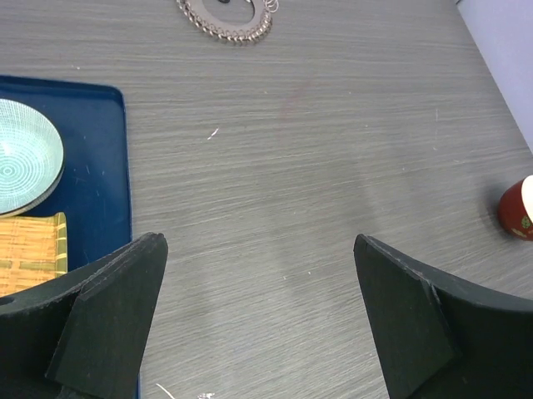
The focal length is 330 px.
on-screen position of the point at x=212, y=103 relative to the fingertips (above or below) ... above
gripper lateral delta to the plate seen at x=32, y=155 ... 21.0cm left
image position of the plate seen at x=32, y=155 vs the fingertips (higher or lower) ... higher
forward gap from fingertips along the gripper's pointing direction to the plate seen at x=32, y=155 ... 14.1cm
